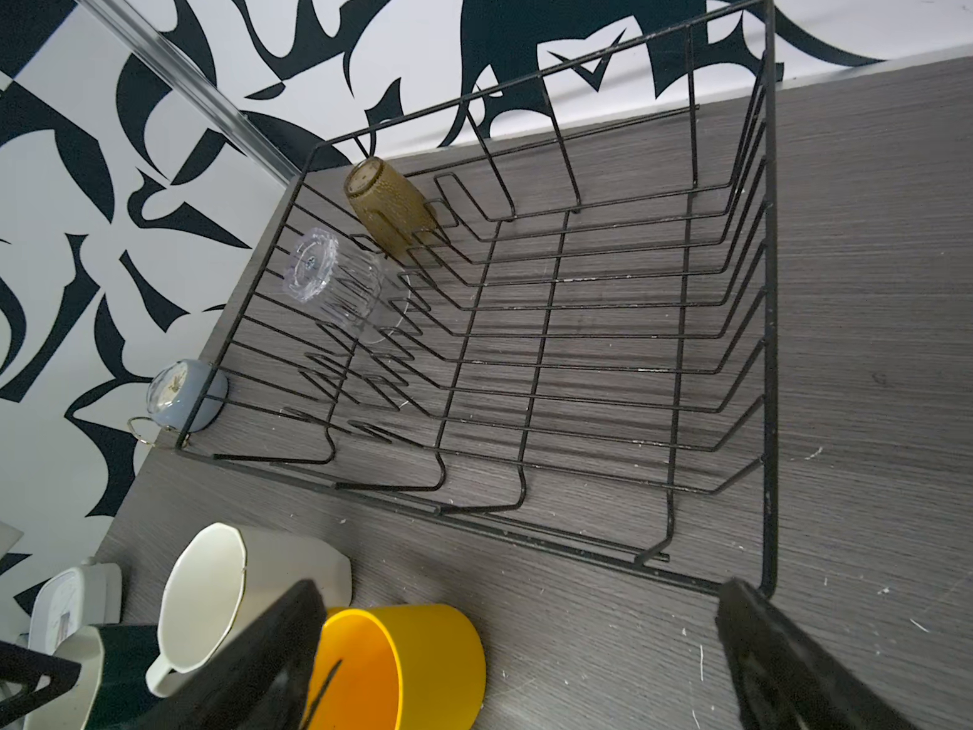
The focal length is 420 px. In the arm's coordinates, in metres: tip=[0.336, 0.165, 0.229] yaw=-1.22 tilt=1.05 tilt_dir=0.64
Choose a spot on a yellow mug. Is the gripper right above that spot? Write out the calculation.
Yellow mug: at (400, 662)
Where the gripper would land: (670, 607)
Error right in the image ≈ -0.128 m
Error up in the image ≈ -0.023 m
Image right, in the arm's axes = (cos(yaw), sin(yaw)) = (cos(-1.22), sin(-1.22)) = (0.344, -0.939)
Image up, in the arm's axes = (-sin(yaw), cos(yaw)) = (0.939, 0.344)
Move = error right × image right + error up × image up = -0.128 × (0.344, -0.939) + (-0.023) × (0.939, 0.344) = (-0.066, 0.112) m
Goal = tip + move = (0.336, 0.165) + (-0.066, 0.112) = (0.270, 0.277) m
Length of the move = √((-0.066)² + 0.112²) = 0.130 m
Lined up (within 0.02 m)? 0.130 ≥ 0.02, so no
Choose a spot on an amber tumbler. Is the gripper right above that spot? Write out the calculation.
Amber tumbler: at (383, 197)
Where the gripper would land: (670, 607)
Error right in the image ≈ -0.204 m
Error up in the image ≈ 0.340 m
Image right, in the arm's axes = (cos(yaw), sin(yaw)) = (cos(-1.22), sin(-1.22)) = (0.344, -0.939)
Image up, in the arm's axes = (-sin(yaw), cos(yaw)) = (0.939, 0.344)
Move = error right × image right + error up × image up = -0.204 × (0.344, -0.939) + 0.340 × (0.939, 0.344) = (0.249, 0.309) m
Goal = tip + move = (0.336, 0.165) + (0.249, 0.309) = (0.585, 0.474) m
Length of the move = √(0.249² + 0.309²) = 0.397 m
Lined up (within 0.02 m)? 0.397 ≥ 0.02, so no
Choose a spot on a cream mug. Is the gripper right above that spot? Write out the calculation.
Cream mug: at (208, 583)
Where the gripper would land: (670, 607)
Error right in the image ≈ -0.325 m
Error up in the image ≈ 0.018 m
Image right, in the arm's axes = (cos(yaw), sin(yaw)) = (cos(-1.22), sin(-1.22)) = (0.344, -0.939)
Image up, in the arm's axes = (-sin(yaw), cos(yaw)) = (0.939, 0.344)
Move = error right × image right + error up × image up = -0.325 × (0.344, -0.939) + 0.018 × (0.939, 0.344) = (-0.095, 0.311) m
Goal = tip + move = (0.336, 0.165) + (-0.095, 0.311) = (0.241, 0.476) m
Length of the move = √((-0.095)² + 0.311²) = 0.325 m
Lined up (within 0.02 m)? 0.325 ≥ 0.02, so no
